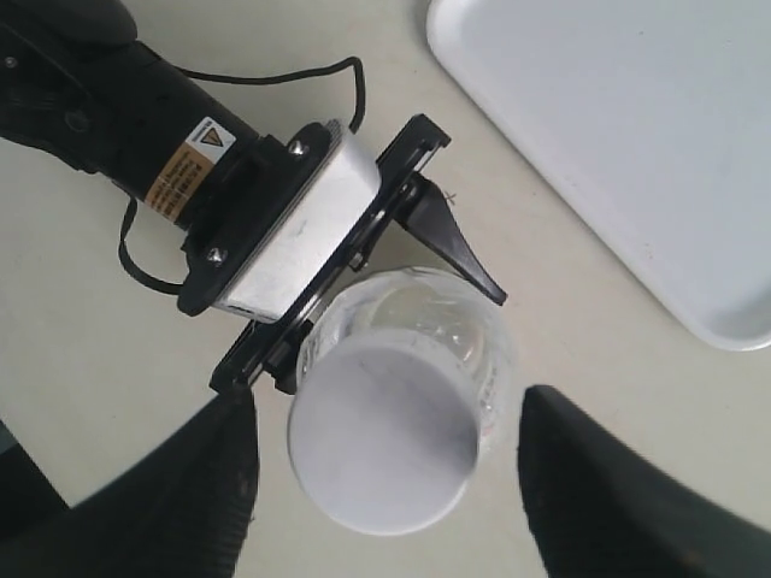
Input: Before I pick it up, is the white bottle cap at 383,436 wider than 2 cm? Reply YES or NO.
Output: YES
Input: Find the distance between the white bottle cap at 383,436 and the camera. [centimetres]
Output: Around 11.5 cm.
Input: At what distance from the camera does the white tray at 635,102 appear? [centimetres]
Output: The white tray at 635,102 sits about 32.9 cm away.
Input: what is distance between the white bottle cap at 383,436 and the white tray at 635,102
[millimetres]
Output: It comes to 283 mm.
